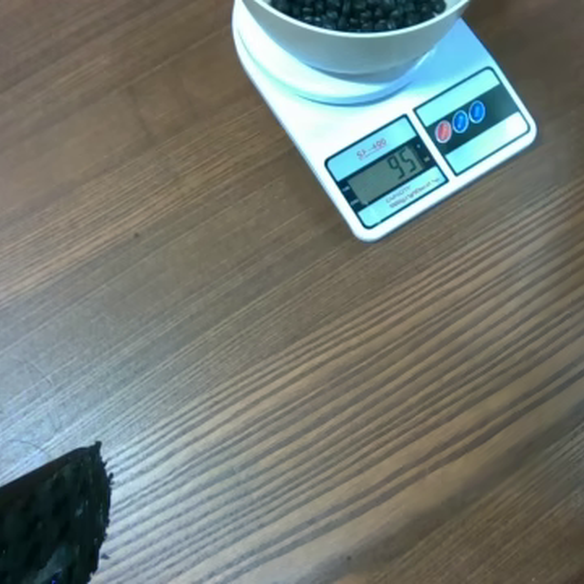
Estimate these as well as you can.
1. How far away is the scale @ <401, 132> from the hand's fingertips?
A) 19.0 inches B) 11.7 inches
B)
2. Which direction along the image's vertical axis must the gripper shift to point at the white bowl @ <354, 54>?
A) down B) up
B)
3. Tell me how much farther the gripper must advance to line up with the white bowl @ <354, 54>.
A) 9.9 inches B) 5.3 inches
A)
